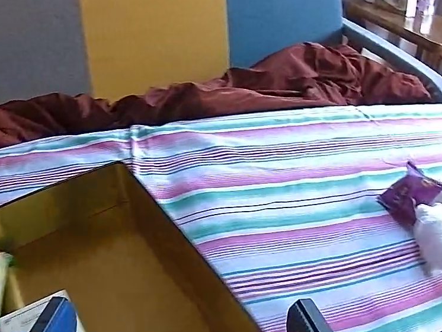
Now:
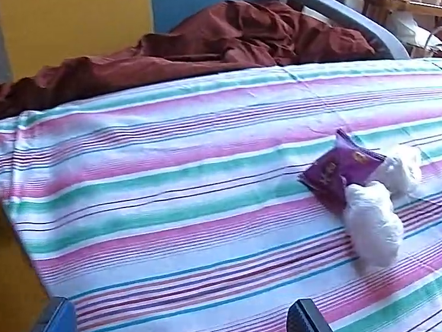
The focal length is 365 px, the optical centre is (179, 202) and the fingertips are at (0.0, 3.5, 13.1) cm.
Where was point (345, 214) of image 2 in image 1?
[415, 228]
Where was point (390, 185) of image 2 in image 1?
out of view
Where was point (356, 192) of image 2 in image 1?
[424, 210]
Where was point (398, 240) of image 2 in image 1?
out of view
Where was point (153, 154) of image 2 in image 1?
[259, 171]
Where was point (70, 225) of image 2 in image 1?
[194, 223]
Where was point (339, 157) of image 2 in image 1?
[410, 183]
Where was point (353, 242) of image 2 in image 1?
[421, 251]
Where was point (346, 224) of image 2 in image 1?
[415, 236]
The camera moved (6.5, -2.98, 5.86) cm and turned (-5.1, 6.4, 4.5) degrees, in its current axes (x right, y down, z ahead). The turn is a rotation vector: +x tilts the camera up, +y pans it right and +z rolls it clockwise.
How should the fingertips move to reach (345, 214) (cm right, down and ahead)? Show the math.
Match in image 1: (415, 228)
Lens distortion: large, but it has little effect on this depth
With the camera's turn undone = (415, 228) rotated by (5.1, -6.4, -4.5) degrees = (361, 179)
Parallax in y = 179 − 214 = -35 px
Pixels from centre = 179 − 202 = -23 px
Depth = (focal length × move down − pixels from centre × move ahead) ÷ parallax = (365 × (-2.98) − (-23) × 5.86) ÷ (-35) = (-1087.7 − (-134.78)) ÷ (-35) = -952.92 ÷ (-35) = 27.2 cm
Right of the camera ≈ 13.4 cm
Down from the camera ≈ 0.9 cm
Offset = (right, down, depth) − fingertips = (13.4, 0.9, 27.2) − (0.0, 3.5, 13.1) = (13.4, -2.6, 14.1) cm
Between the fingers? no
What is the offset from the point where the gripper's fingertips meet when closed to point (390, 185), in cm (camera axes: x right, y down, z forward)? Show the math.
Match in image 1: out of view, so can't triangulate
Depth by eye ≈ 29.4 cm
Right of the camera ≈ 19.3 cm
Down from the camera ≈ -1.6 cm
Offset = (right, down, depth) − fingertips = (19.3, -1.6, 29.4) − (0.0, 3.5, 13.1) = (19.3, -5.1, 16.3) cm
Between the fingers? no
